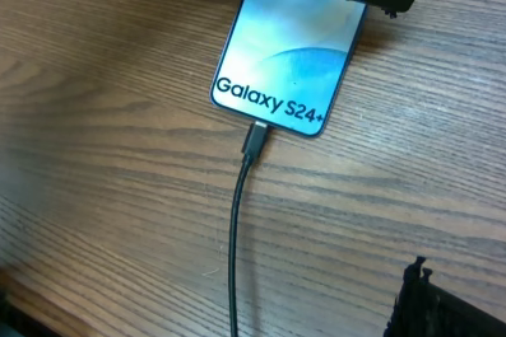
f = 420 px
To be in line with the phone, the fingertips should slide 0.060 metres right.
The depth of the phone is 0.257 metres.
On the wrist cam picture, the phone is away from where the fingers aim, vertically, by 0.032 metres up.
